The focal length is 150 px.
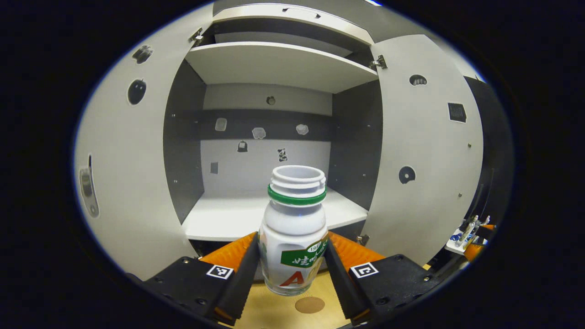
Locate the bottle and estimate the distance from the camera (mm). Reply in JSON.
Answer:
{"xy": [293, 228], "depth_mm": 83}

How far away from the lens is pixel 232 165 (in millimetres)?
484

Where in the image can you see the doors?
(123, 183)

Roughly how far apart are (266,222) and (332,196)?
0.447 meters

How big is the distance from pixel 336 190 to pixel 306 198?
1.653 ft

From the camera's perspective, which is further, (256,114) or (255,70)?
(256,114)

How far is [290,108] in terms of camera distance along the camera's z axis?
50.4 cm

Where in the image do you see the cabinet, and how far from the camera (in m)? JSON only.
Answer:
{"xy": [183, 137], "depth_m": 0.285}

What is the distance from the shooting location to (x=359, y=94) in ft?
1.284

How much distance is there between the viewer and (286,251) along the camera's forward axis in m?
0.083

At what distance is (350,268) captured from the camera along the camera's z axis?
66 mm

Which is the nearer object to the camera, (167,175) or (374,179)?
(167,175)

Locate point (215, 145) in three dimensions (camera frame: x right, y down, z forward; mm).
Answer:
(-258, -85, 449)

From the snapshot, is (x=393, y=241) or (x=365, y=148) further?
(x=365, y=148)

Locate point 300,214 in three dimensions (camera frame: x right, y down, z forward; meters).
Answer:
(0.005, 0.033, 0.085)

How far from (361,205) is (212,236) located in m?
0.424

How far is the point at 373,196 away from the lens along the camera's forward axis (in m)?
0.346

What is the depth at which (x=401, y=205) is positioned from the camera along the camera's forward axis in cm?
25.3

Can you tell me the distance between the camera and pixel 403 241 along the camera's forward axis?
0.221m

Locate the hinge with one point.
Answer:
[379,62]

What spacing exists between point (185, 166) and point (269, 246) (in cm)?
34.4
